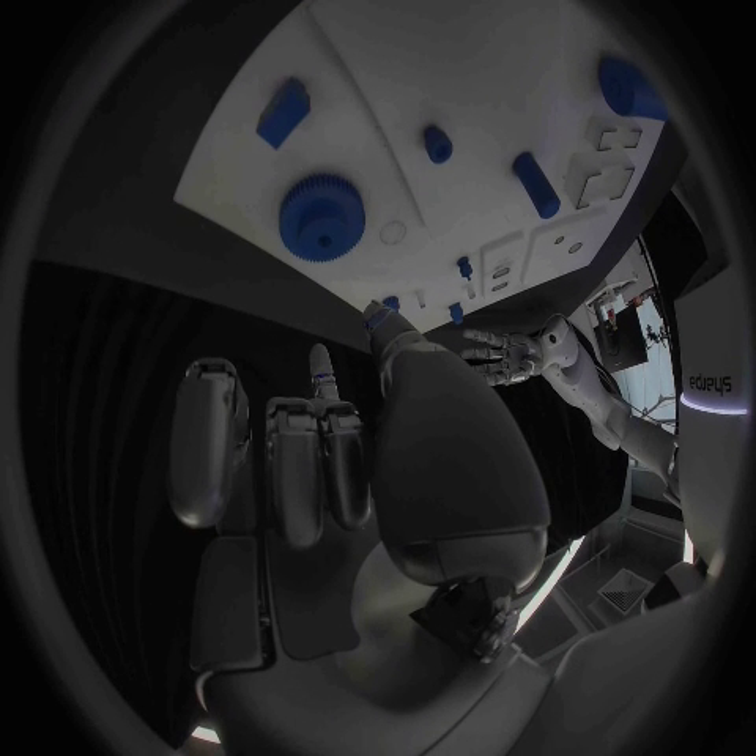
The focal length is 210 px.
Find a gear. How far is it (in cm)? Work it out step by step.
Pixel: (322, 214)
Edges: (322, 174), (322, 262)
Apparent size = 262 − 174 = 88 px
Real size ≈ 5.2 cm
Depth = focal length × real size ÷ apparent size = 210 × 5.2 ÷ 88 = 12.4 cm
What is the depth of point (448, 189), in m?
0.118
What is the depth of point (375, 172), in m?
0.114
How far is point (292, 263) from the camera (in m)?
0.170
